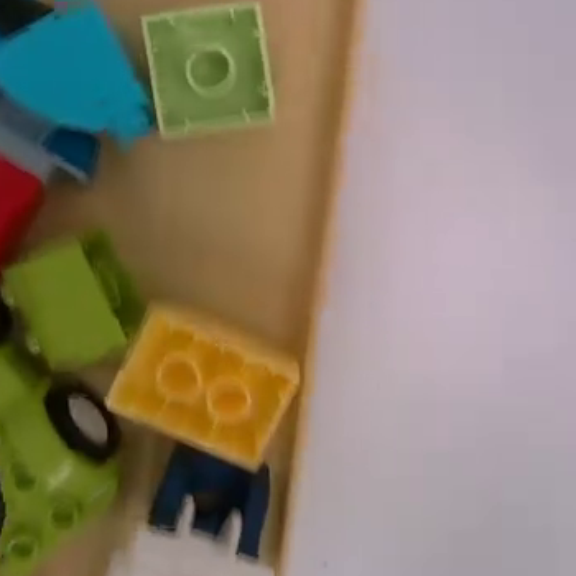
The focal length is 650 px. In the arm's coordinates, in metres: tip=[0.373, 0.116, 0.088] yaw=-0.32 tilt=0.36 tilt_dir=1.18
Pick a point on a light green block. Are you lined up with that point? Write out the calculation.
Light green block: at (211, 71)
Spot straight below the gripper: (297, 317)
Gap right in the picture ≈ -0.024 m
Gap up in the picture ≈ 0.074 m
Picture right, in the arm's axes = (cos(yaw), sin(yaw)) = (cos(-0.32), sin(-0.32)) = (0.949, -0.315)
Picture up, in the arm's axes = (-sin(yaw), cos(yaw)) = (0.315, 0.949)
Move = gap right * picture right + gap up * picture up = -0.024 * (0.949, -0.315) + 0.074 * (0.315, 0.949) = (0.001, 0.078) m
New position = tip + move = (0.373, 0.116) + (0.001, 0.078) = (0.374, 0.194) m
Distance to move = sqrt(0.001^2 + 0.078^2) = 0.078 m
Lined up (within 0.02 m)? 0.078 >= 0.02, so no
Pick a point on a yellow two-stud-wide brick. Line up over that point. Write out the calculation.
Yellow two-stud-wide brick: at (204, 385)
Spot straight below the gripper: (297, 317)
Gap right in the picture ≈ -0.028 m
Gap up in the picture ≈ -0.015 m
Picture right, in the arm's axes = (cos(yaw), sin(yaw)) = (cos(-0.32), sin(-0.32)) = (0.949, -0.315)
Picture up, in the arm's axes = (-sin(yaw), cos(yaw)) = (0.315, 0.949)
Move = gap right * picture right + gap up * picture up = -0.028 * (0.949, -0.315) + (-0.015) * (0.315, 0.949) = (-0.031, -0.005) m
New position = tip + move = (0.373, 0.116) + (-0.031, -0.005) = (0.342, 0.111) m
Distance to move = sqrt((-0.031)^2 + (-0.005)^2) = 0.031 m
Lined up before the move (within 0.02 m)? 0.031 >= 0.02, so no
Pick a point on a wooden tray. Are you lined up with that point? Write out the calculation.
Wooden tray: at (333, 148)
Spot straight below the gripper: (297, 317)
Gap right in the picture ≈ 0.011 m
Gap up in the picture ≈ 0.054 m
Picture right, in the arm's axes = (cos(yaw), sin(yaw)) = (cos(-0.32), sin(-0.32)) = (0.949, -0.315)
Picture up, in the arm's axes = (-sin(yaw), cos(yaw)) = (0.315, 0.949)
Move = gap right * picture right + gap up * picture up = 0.011 * (0.949, -0.315) + 0.054 * (0.315, 0.949) = (0.027, 0.048) m
New position = tip + move = (0.373, 0.116) + (0.027, 0.048) = (0.400, 0.164) m
Distance to move = sqrt(0.027^2 + 0.048^2) = 0.055 m
Lined up (within 0.02 m)? 0.055 >= 0.02, so no
